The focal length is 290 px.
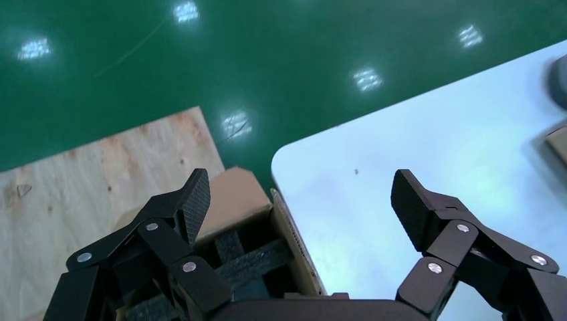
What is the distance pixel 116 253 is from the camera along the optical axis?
0.316ft

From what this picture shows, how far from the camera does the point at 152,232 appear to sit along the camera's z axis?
102mm

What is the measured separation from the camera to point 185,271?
8.4 cm

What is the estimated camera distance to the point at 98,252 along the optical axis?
0.09 meters

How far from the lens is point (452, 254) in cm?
9.2

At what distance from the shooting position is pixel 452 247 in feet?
0.31
